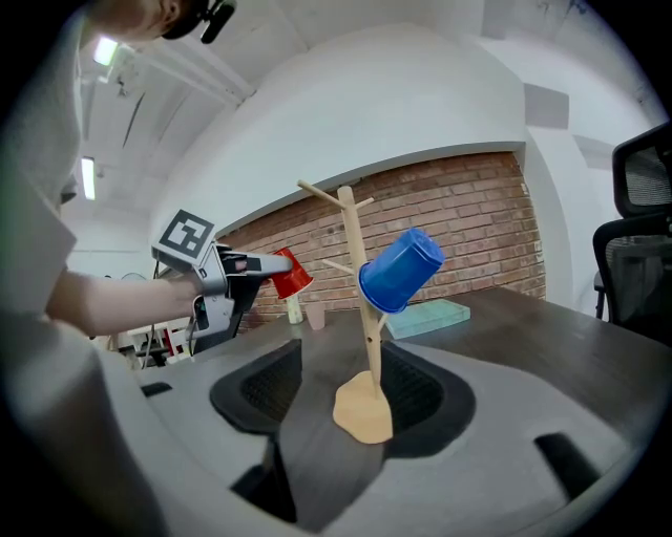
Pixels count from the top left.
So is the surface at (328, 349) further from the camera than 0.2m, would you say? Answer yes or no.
Yes.
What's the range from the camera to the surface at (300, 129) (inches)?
Around 30.7in.
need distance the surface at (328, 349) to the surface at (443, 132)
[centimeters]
Around 99.8cm.
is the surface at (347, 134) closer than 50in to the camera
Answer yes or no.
Yes.
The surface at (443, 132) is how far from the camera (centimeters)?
Around 51.9cm.
